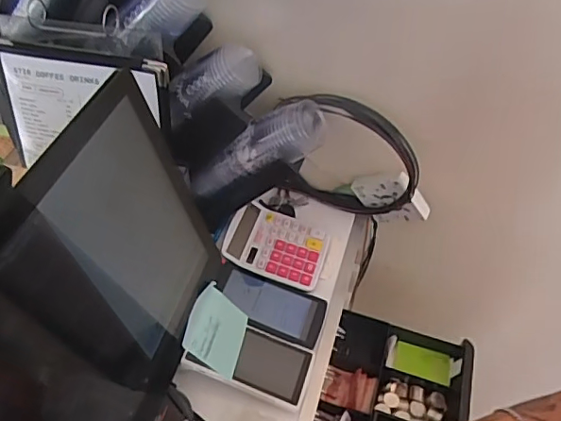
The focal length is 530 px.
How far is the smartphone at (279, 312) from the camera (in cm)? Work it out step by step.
Opposite edges: (222, 290), (321, 328)
Real span across the line of sight ~ 14.4 cm
Apparent span = sqrt((321 - 222)**2 + (328 - 290)**2) = 106 px
Distance = focal length * real span / apparent span = 530 * 14.4 / 106 = 72.0 cm
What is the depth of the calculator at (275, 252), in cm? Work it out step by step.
Opposite edges: (229, 227), (323, 266)
Real span across the line of sight ~ 15.0 cm
Apparent span = sqrt((323 - 229)**2 + (266 - 227)**2) = 102 px
Distance = focal length * real span / apparent span = 530 * 15.0 / 102 = 77.9 cm
